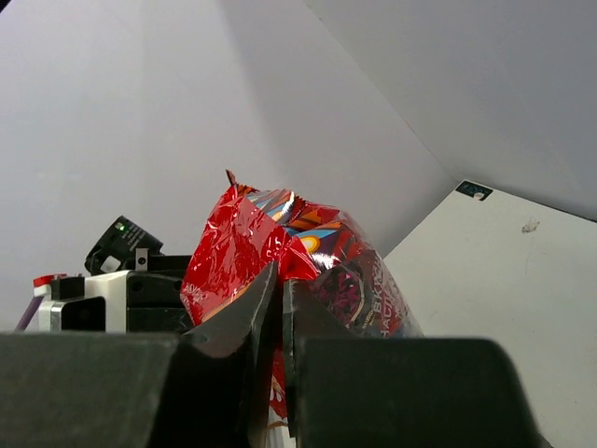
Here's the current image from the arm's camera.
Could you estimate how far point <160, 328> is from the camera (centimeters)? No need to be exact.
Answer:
28 centimeters
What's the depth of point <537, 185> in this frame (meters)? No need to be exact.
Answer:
0.66 meters
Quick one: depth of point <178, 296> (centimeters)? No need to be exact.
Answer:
28 centimeters
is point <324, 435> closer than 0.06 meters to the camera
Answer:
yes
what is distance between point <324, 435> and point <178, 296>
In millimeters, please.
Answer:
276 millimeters
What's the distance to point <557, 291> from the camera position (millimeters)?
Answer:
549 millimeters
